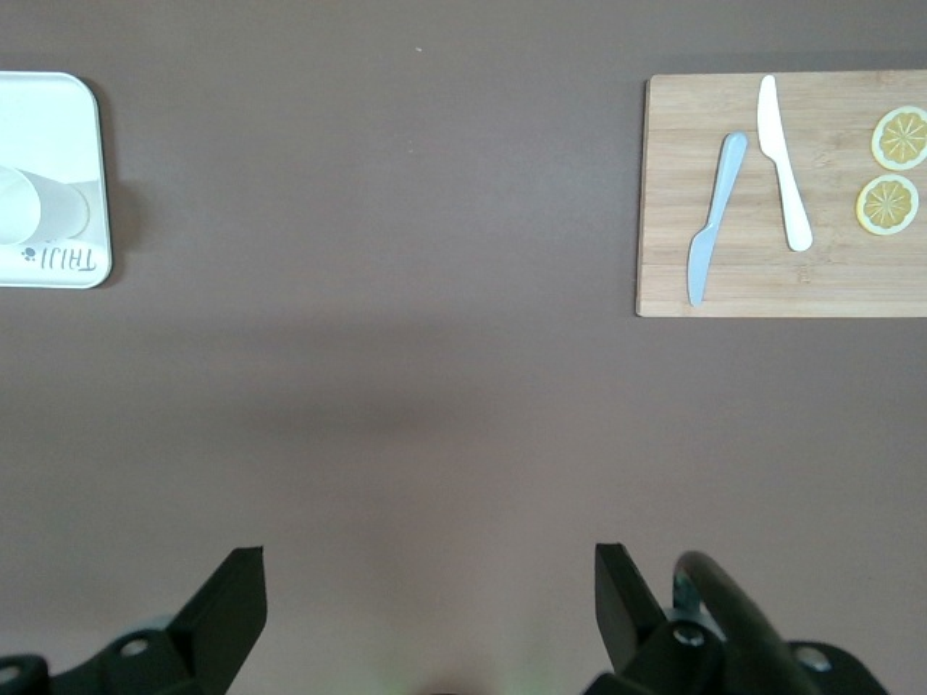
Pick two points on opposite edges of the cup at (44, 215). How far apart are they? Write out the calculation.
Real size ≈ 6.4 cm
Opposite edges: (44, 177), (44, 241)
Apparent size = 241 - 177 = 64 px
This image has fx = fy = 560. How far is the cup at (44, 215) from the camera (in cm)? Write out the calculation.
Depth = focal length * real size / apparent size = 560 * 6.4 / 64 = 56.0 cm
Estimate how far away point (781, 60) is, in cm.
54.7
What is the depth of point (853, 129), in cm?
54.5
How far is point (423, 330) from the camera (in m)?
0.611
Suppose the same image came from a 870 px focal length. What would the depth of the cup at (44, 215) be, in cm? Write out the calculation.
Depth = focal length * real size / apparent size = 870 * 6.4 / 64 = 87.0 cm
